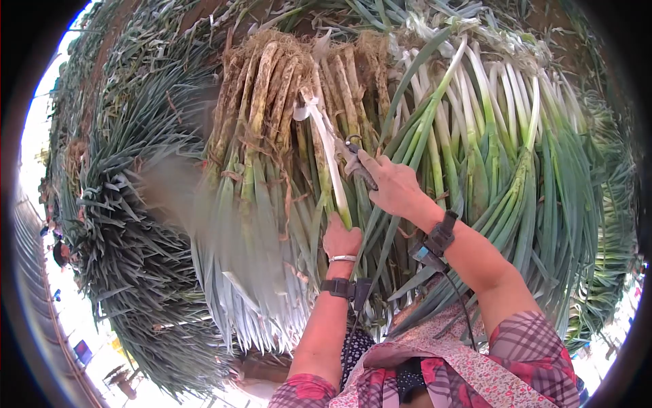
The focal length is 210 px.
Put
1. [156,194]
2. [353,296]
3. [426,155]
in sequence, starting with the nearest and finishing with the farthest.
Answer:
[353,296]
[426,155]
[156,194]

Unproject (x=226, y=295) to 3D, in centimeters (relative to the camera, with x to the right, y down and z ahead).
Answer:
(-31.1, 24.9, 51.6)

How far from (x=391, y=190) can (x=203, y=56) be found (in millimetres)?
1316

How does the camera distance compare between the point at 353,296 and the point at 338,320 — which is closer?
the point at 338,320

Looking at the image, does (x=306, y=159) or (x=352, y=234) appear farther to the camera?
(x=306, y=159)

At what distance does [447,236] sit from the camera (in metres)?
0.280

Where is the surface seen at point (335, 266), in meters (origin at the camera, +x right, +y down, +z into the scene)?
(0.003, 0.109, 0.400)

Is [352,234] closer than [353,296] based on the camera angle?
No

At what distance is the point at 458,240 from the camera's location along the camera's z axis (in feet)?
0.894

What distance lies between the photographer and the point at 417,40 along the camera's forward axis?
1.482ft

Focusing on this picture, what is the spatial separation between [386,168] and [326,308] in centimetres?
26.7

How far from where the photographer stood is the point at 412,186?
1.078 feet

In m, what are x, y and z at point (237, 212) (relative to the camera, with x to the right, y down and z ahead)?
(-0.227, 0.007, 0.457)

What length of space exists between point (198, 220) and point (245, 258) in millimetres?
168

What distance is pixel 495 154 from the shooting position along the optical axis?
38.9cm

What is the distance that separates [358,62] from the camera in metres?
0.489

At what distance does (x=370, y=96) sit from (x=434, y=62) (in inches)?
9.36

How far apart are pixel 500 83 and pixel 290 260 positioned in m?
0.853

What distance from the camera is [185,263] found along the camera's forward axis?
2.701ft

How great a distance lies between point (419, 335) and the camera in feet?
1.519

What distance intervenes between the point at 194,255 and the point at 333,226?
395mm

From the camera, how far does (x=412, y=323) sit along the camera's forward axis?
0.513 metres

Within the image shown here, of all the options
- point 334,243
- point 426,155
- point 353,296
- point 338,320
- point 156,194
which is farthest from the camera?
point 156,194
